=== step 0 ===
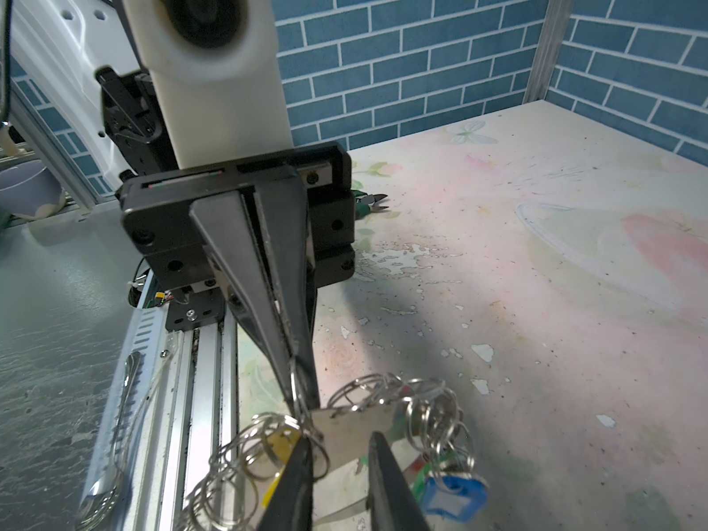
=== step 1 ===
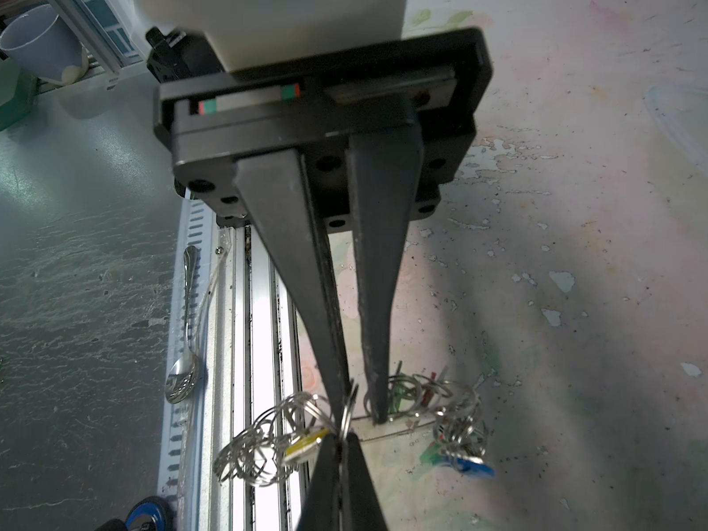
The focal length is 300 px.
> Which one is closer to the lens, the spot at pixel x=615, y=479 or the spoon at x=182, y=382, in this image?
Going with the spot at pixel x=615, y=479.
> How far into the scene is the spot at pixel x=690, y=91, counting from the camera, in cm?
The depth is 34.7 centimeters.
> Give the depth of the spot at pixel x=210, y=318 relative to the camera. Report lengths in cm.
The depth is 30.6 centimeters.
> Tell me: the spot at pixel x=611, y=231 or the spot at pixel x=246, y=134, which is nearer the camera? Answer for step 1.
The nearer one is the spot at pixel x=246, y=134.
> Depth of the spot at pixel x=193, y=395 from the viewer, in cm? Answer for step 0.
About 30.5 centimeters from the camera.
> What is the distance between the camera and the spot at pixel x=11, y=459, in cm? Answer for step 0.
26.3 centimeters, roughly.
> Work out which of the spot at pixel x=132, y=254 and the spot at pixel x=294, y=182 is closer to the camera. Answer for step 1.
Looks like the spot at pixel x=294, y=182.
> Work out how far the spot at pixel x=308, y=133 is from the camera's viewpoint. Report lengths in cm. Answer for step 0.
It's roughly 65.4 centimeters from the lens.
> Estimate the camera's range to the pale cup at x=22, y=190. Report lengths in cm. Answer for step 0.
Roughly 53.6 centimeters.
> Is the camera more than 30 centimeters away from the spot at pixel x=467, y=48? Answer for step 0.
yes
